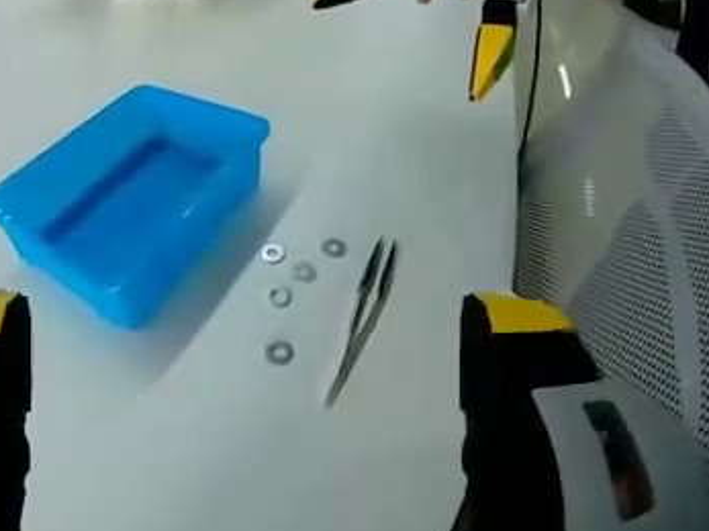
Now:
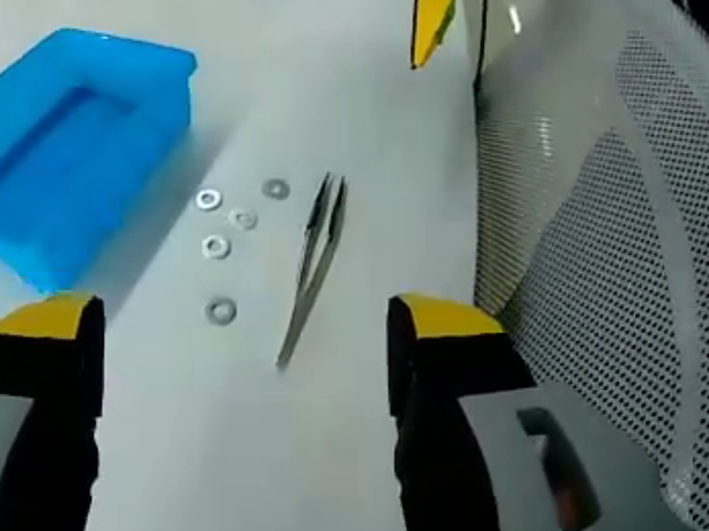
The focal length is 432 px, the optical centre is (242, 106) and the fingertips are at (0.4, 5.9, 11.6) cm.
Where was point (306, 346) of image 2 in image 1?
[353, 385]
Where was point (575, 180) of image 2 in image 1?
[604, 250]
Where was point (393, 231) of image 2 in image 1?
[437, 290]
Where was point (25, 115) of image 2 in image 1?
[104, 161]
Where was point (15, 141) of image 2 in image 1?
[92, 185]
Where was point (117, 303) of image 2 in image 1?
[184, 341]
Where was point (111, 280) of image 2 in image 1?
[179, 321]
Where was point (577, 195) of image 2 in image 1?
[605, 262]
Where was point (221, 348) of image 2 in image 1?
[278, 385]
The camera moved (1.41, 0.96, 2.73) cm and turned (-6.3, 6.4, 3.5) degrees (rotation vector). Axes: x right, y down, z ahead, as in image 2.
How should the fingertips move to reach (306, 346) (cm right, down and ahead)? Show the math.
Same point in image 1: (353, 385)
Lens distortion: too large to triangulate
Estimated depth ≈ 17.6 cm
Right of the camera ≈ 3.0 cm
Down from the camera ≈ 11.1 cm
Offset = (right, down, depth) - fingertips = (3.0, 11.1, 17.6) - (0.4, 5.9, 11.6) = (2.6, 5.2, 6.0) cm
Between the fingers? no
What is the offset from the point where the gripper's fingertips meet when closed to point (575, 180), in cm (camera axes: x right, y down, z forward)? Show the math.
Same point in image 1: (604, 250)
Lens distortion: too large to triangulate
Estimated depth ≈ 20.9 cm
Right of the camera ≈ 20.9 cm
Down from the camera ≈ 4.7 cm
Offset = (right, down, depth) - fingertips = (20.9, 4.7, 20.9) - (0.4, 5.9, 11.6) = (20.5, -1.2, 9.3) cm
Between the fingers? no
